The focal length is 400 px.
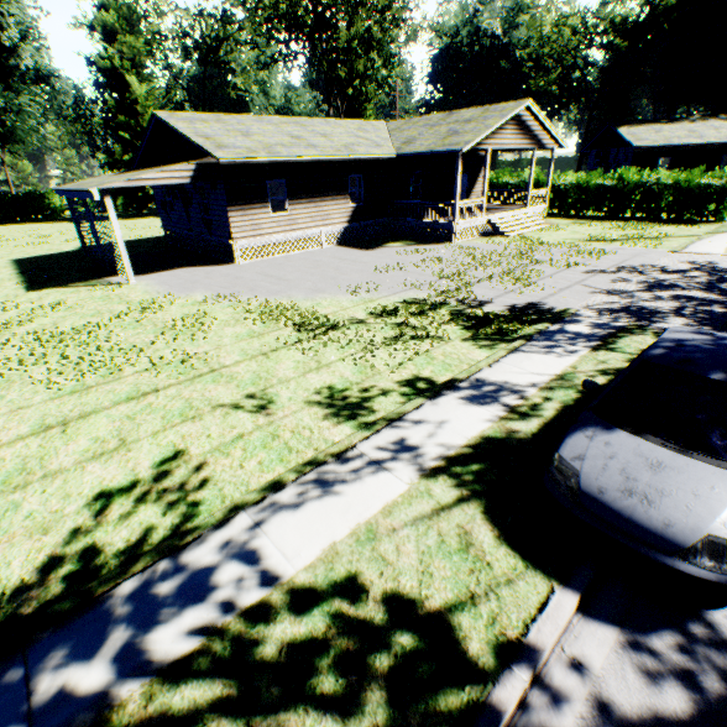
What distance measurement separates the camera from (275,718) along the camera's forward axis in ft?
10.1

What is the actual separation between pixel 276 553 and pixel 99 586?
1.80 metres

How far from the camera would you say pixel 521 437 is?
19.8ft

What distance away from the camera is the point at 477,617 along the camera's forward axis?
371cm

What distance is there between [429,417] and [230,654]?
13.7ft

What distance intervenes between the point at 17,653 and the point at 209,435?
334 centimetres

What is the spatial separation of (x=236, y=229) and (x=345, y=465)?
1552cm

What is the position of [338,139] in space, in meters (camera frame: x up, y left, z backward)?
(12.23, 1.38, -21.30)

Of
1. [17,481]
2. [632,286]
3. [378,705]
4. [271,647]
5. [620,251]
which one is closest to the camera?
[378,705]

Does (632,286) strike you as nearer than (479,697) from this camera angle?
No

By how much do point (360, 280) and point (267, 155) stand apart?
7157mm

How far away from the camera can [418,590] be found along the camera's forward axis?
396 centimetres

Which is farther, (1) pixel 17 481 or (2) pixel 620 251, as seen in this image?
(2) pixel 620 251

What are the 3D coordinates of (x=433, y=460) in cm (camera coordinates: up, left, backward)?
(-137, -99, -566)

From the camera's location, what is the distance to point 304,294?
538 inches

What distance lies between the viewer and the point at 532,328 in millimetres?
9916

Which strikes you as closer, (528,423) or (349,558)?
(349,558)

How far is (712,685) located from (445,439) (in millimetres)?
3518

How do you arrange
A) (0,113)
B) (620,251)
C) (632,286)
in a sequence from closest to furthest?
(632,286), (620,251), (0,113)

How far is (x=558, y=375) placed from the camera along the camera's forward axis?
7698 millimetres

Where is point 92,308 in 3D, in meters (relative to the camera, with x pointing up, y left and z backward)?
(1.87, 9.18, -13.25)

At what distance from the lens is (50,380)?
8600 millimetres

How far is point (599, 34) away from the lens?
4215 cm
